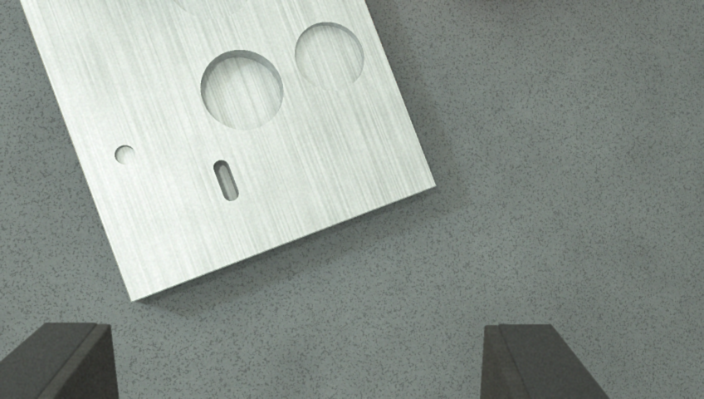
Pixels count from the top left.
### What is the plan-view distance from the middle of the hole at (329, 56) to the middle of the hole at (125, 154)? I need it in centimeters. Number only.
11.5

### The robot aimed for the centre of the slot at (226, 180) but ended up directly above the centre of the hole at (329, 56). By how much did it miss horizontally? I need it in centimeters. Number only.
8.5

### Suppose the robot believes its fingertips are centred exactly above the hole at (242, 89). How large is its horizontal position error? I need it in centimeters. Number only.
11.4

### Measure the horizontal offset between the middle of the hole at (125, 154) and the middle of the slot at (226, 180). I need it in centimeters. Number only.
4.9

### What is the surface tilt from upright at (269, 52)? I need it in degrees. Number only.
90

